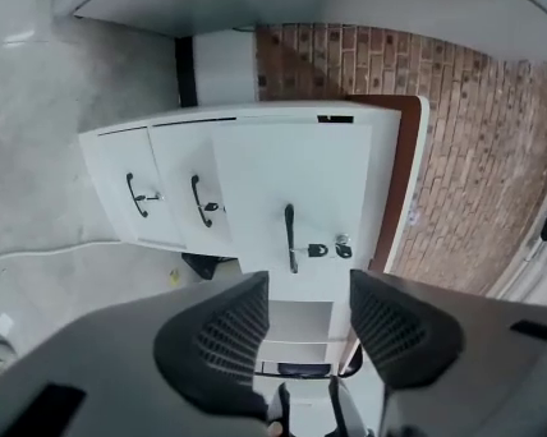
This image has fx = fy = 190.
Identify the one closer to the camera: the spot at (174, 19) or the spot at (188, 150).
A) the spot at (188, 150)
B) the spot at (174, 19)
=> A
Could you estimate how far the spot at (299, 97) is from the camera?
A) 697 mm
B) 337 mm
=> A
If I'm looking through this camera, how far away is the spot at (465, 54)?
A) 587 mm
B) 384 mm
=> B
depth from camera for the spot at (441, 130)
A) 298 mm
B) 626 mm
C) 1313 mm
D) 2755 mm
=> B
